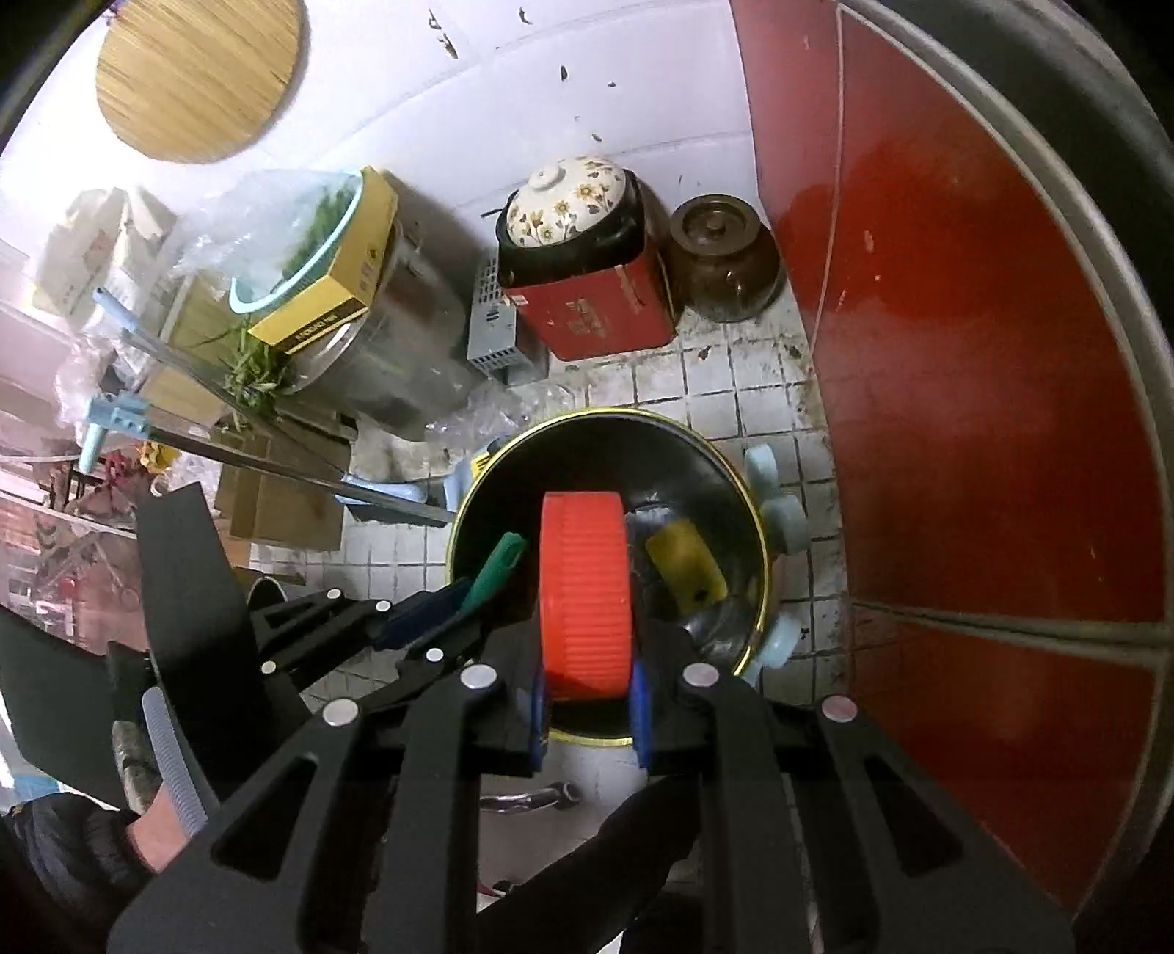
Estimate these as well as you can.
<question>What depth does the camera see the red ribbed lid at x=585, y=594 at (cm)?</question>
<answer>9.2 cm</answer>
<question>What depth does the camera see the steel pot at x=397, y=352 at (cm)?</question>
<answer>75.7 cm</answer>
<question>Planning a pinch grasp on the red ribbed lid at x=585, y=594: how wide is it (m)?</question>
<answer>0.019 m</answer>
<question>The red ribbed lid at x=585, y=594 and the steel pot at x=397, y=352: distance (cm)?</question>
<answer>80.0 cm</answer>
